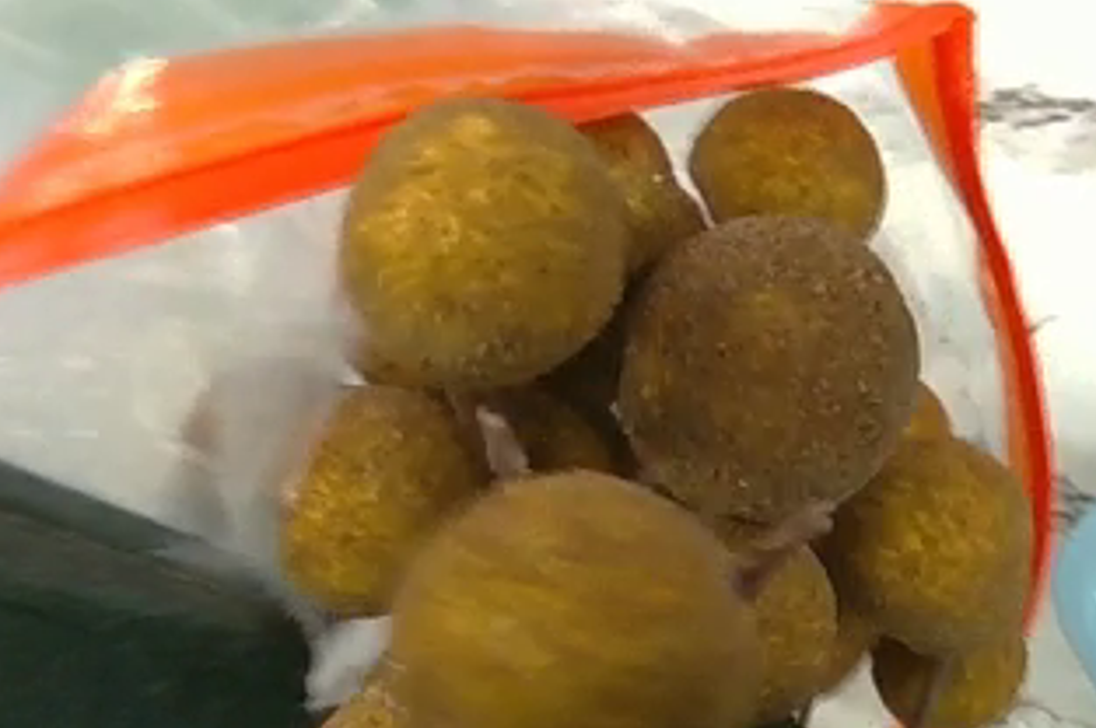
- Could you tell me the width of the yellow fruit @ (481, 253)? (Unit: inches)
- 0.8 in
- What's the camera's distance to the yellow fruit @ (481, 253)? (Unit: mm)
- 98 mm
